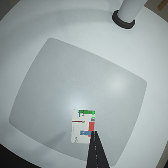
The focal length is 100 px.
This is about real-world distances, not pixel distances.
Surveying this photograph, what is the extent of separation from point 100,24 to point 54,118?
12.37 inches

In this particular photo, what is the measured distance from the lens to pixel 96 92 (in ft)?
0.783

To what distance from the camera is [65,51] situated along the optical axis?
253 millimetres

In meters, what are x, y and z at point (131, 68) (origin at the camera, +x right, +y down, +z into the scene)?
(0.139, -0.047, 0.262)

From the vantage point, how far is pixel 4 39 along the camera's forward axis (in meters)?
0.249

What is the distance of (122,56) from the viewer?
0.267 meters

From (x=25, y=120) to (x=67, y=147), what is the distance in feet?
0.412

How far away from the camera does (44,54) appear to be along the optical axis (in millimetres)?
247

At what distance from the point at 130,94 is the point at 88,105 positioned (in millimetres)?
118

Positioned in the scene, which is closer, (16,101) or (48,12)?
(16,101)

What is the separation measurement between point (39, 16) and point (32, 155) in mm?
451

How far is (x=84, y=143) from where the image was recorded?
0.697ft

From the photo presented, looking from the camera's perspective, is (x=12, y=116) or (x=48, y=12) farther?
(x=48, y=12)

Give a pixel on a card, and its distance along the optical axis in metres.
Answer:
(82, 126), 0.221 metres

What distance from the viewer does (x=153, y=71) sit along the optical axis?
10.57 inches

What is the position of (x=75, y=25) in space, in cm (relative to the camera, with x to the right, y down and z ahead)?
(-2.8, -18.6, 27.4)

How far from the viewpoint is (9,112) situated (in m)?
0.211
